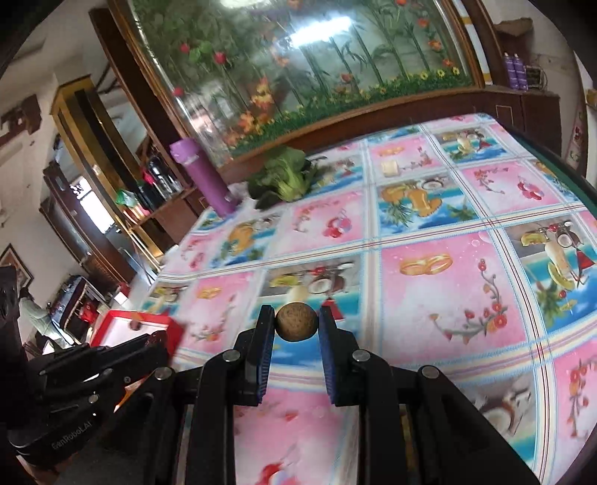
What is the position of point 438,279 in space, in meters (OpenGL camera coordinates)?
(0.128, -0.024, -0.176)

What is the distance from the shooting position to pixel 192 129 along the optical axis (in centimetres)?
126.3

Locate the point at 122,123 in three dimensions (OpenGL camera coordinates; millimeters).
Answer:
(-3692, 2755, -3274)

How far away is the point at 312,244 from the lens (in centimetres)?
29.8

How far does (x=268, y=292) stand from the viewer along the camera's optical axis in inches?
10.53

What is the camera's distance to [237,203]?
56.3 cm

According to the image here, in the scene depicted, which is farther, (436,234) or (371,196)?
(371,196)

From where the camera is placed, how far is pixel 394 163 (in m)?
0.32

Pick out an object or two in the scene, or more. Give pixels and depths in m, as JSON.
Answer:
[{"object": "red box", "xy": [120, 321], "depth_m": 0.365}, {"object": "round tan-brown longan", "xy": [296, 322], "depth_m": 0.112}]

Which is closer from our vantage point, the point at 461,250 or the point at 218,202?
the point at 461,250

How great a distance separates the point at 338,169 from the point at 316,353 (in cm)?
37.0

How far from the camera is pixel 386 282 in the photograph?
20.3 cm

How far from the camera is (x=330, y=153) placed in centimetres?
50.4

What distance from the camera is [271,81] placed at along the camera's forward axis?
1.01 metres

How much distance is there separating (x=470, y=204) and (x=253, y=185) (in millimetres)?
342

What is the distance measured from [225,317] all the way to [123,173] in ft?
7.27

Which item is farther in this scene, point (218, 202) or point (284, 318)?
point (218, 202)

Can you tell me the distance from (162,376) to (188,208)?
1566 mm
